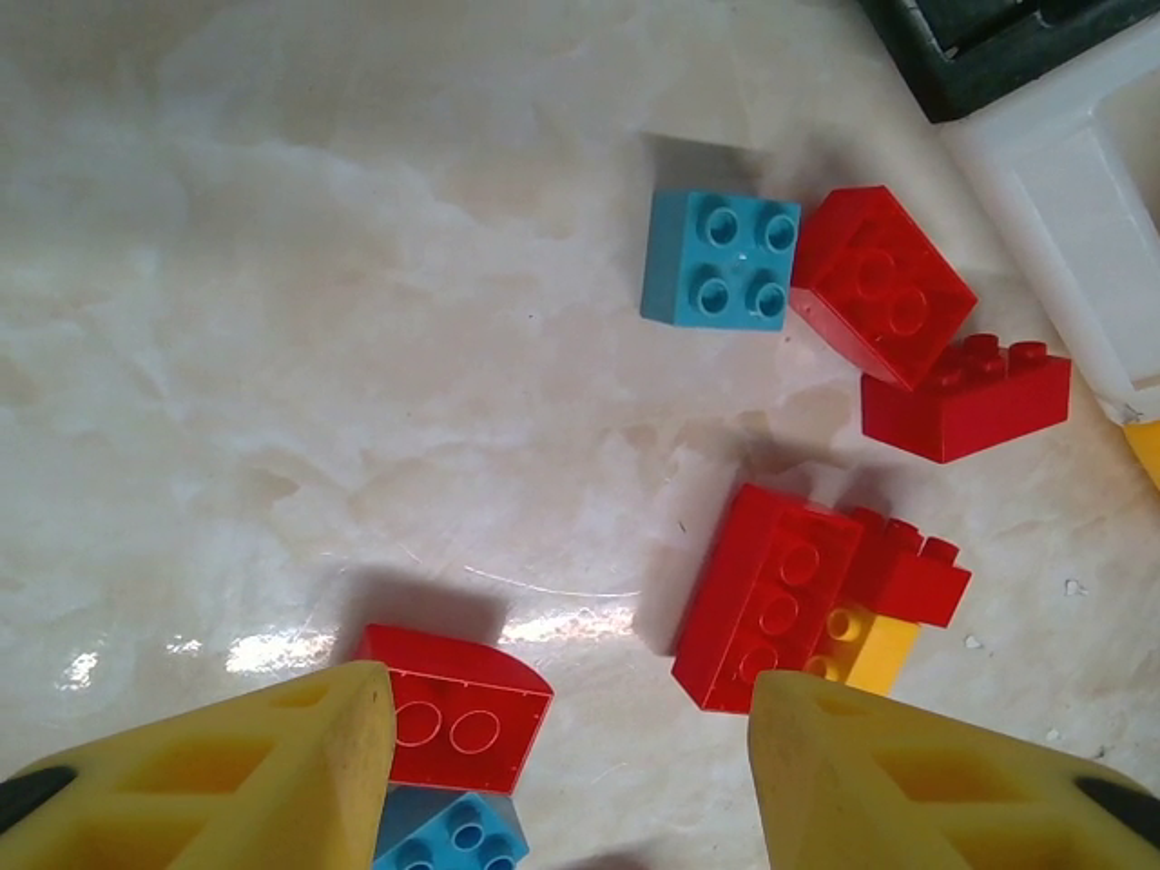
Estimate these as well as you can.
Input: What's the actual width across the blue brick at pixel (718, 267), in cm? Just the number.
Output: 3.6
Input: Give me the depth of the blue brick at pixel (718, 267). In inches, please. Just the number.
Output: 6.7
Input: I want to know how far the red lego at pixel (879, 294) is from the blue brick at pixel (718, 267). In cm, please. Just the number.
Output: 4.8
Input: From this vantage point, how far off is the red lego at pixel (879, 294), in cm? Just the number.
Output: 18.6
